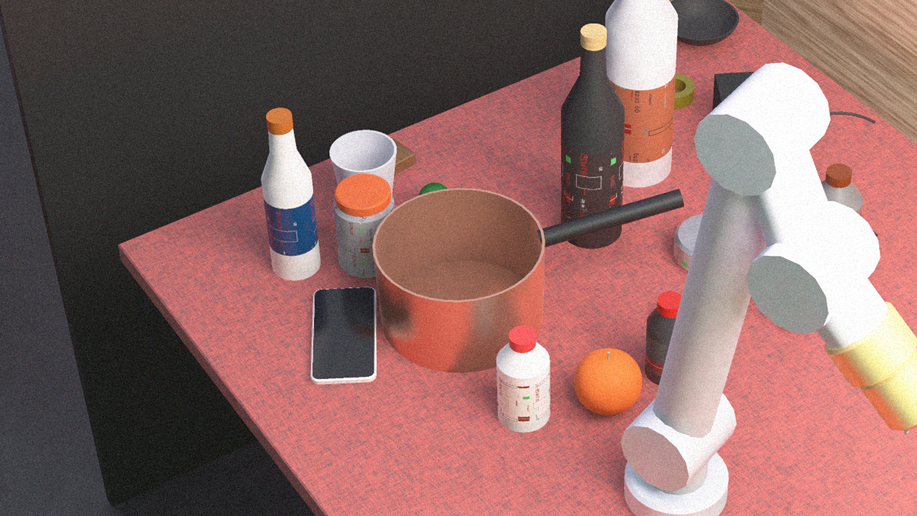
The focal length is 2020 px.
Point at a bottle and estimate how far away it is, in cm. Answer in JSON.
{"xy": [289, 203], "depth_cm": 239.2}
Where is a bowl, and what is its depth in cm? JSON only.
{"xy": [704, 21], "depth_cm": 284.5}
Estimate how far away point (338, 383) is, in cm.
233.9
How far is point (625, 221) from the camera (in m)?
2.351
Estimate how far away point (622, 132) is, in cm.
240.9
